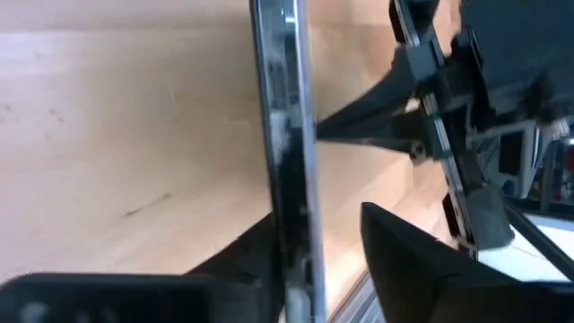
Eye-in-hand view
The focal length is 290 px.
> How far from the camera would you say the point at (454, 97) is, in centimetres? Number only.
15.3
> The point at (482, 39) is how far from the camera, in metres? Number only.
0.140
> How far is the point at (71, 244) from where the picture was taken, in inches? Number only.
4.6
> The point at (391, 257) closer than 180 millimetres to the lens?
yes
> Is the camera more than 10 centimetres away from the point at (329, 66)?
yes
